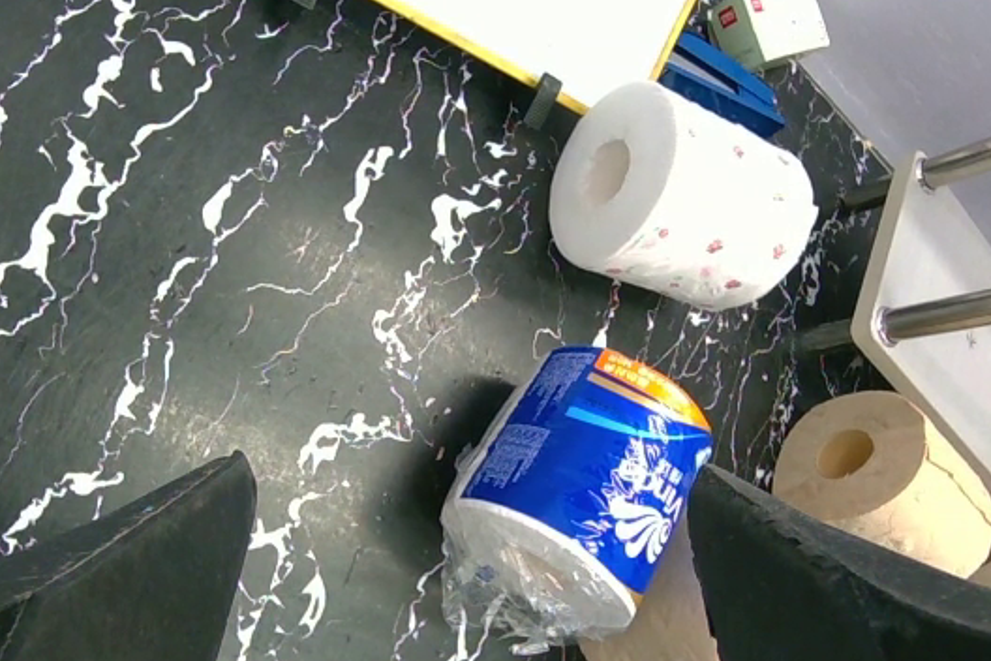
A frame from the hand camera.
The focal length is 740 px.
Q: Would shifting the tan roll at pixel <866, 466> to the left, in the camera's view, reduce its clearance from the white roll at pixel <672, 203>?
A: Yes.
Q: Suppose a light puff of air blows the white roll at pixel <672, 203> slightly toward the camera's left. Do the white roll at pixel <672, 203> and the tan roll at pixel <866, 466> end up further apart or closer together?
A: Further apart.
